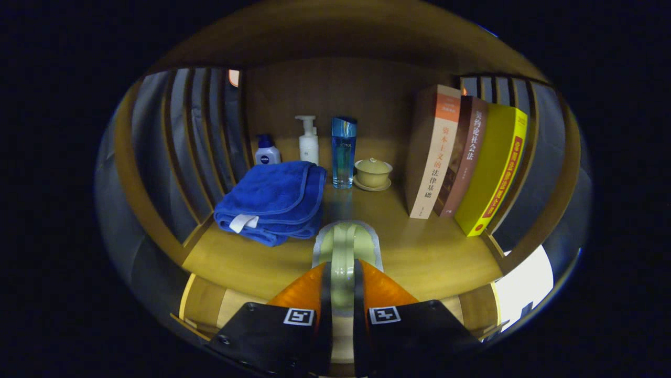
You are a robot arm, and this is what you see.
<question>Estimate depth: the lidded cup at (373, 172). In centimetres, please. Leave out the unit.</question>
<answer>39.7</answer>
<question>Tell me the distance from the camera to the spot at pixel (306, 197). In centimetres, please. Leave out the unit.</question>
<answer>29.8</answer>
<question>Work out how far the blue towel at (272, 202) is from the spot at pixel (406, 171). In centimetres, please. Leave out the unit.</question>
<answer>35.6</answer>
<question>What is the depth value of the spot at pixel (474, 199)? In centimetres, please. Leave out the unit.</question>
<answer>26.8</answer>
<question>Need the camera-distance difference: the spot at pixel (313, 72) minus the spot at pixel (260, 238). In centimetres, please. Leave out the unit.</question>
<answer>5.5</answer>
